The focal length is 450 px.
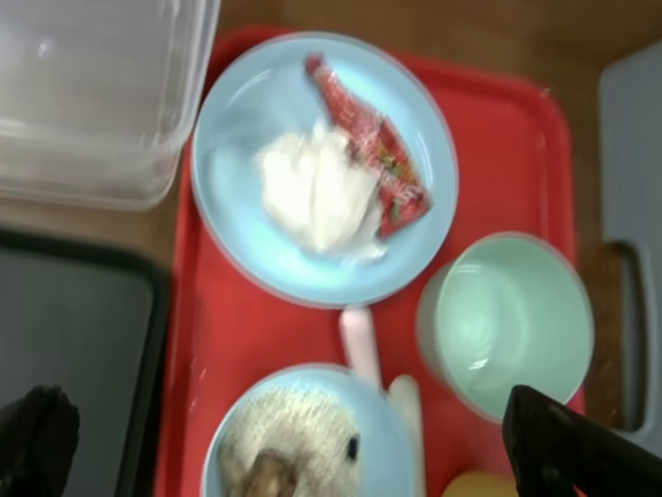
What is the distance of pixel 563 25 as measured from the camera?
1.348 ft

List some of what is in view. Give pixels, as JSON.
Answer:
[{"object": "clear tub", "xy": [15, 97]}]

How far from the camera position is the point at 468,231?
0.35 m

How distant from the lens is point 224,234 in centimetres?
27.4

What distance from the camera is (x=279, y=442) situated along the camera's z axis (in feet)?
0.92

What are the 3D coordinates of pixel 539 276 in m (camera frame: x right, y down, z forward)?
(0.146, 0.020, 0.328)

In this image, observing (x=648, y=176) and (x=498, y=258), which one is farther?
(x=648, y=176)

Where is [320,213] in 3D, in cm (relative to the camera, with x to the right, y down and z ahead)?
(-0.8, -2.3, 29.2)

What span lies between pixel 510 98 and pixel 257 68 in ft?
0.69

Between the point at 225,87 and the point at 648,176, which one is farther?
the point at 648,176

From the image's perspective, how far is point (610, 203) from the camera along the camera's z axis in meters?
0.39

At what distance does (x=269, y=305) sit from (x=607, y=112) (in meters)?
0.34

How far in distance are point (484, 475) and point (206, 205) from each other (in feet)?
0.85

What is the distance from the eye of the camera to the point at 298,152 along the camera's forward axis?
29.7 cm

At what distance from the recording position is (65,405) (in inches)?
3.47

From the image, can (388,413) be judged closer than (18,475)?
No

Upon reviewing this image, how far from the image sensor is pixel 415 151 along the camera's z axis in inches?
13.23

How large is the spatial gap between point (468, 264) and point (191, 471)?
0.23 metres
